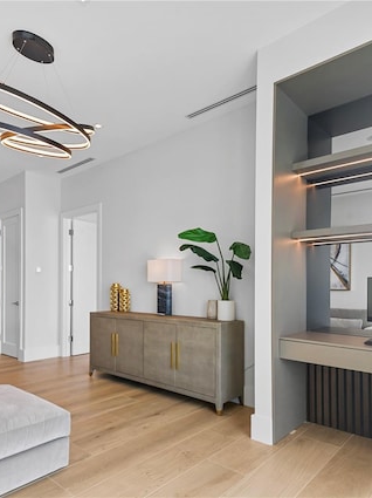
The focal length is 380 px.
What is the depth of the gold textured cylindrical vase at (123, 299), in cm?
511.3
